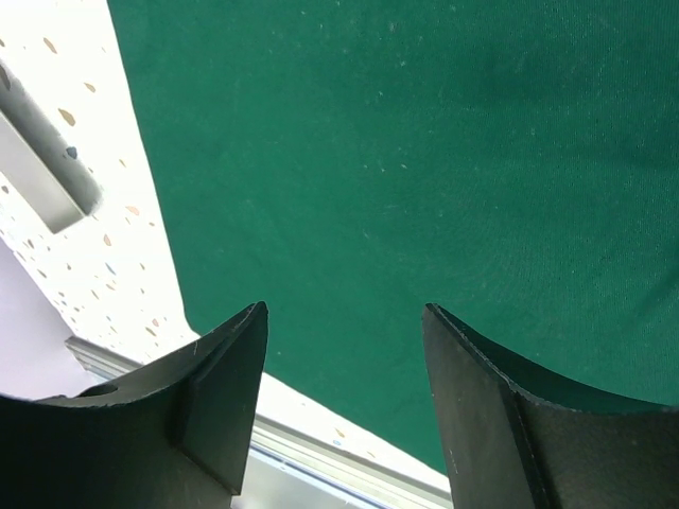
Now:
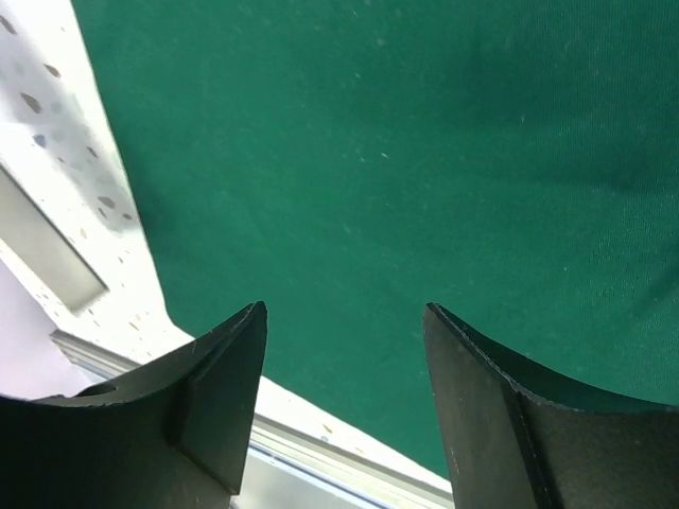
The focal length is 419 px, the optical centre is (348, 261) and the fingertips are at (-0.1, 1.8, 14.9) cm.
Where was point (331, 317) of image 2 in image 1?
[348, 321]
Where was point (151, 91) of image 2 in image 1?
[184, 107]
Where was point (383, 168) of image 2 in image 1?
[402, 178]
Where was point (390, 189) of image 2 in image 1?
[409, 197]
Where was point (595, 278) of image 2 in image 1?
[601, 280]
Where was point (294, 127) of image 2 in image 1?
[319, 140]
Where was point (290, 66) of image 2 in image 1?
[317, 84]
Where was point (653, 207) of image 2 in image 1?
[653, 213]
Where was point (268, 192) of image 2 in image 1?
[292, 201]
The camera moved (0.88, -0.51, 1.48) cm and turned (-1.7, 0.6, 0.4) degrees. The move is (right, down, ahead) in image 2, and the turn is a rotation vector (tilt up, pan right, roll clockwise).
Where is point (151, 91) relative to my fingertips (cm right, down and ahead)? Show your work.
In image 1: (184, 107)
Lens distortion: small
Without the rotation = (184, 107) rotated by (1.7, -0.6, -0.4) degrees = (176, 93)
Disparity in x = 176 - 151 = 25 px
Pixels from centre = 176 - 348 = -172 px
Depth = (focal length * move right - pixels from centre * move ahead) / disparity = (419 * 0.88 - (-172) * 1.48) / 25 = (368.72 - (-254.56)) / 25 = 623.28 / 25 = 24.9 cm
Right of the camera ~ -11.9 cm
Down from the camera ~ -10.3 cm
Offset = (right, down, depth) - fingertips = (-11.9, -10.3, 24.9) - (-0.1, 1.8, 14.9) = (-11.8, -12.1, 10.0) cm
Between the fingers? no
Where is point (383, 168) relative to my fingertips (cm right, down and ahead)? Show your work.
In image 1: (402, 178)
Lens distortion: small
Without the rotation = (402, 178) rotated by (1.7, -0.6, -0.4) degrees = (397, 165)
Disparity in x = 397 - 383 = 14 px
Pixels from centre = 397 - 348 = 49 px
Depth = (focal length * move right - pixels from centre * move ahead) / disparity = (419 * 0.88 - 49 * 1.48) / 14 = (368.72 - 72.52) / 14 = 296.2 / 14 = 21.2 cm
Right of the camera = (x - centre x) * depth / focal length = (383 - 348) * 21.2 / 419 = 1.8 cm
Down from the camera = (y - centre y) * depth / focal length = (168 - 261) * 21.2 / 419 = -4.7 cm
Offset = (right, down, depth) - fingertips = (1.8, -4.7, 21.2) - (-0.1, 1.8, 14.9) = (1.9, -6.5, 6.3) cm
Between the fingers? no
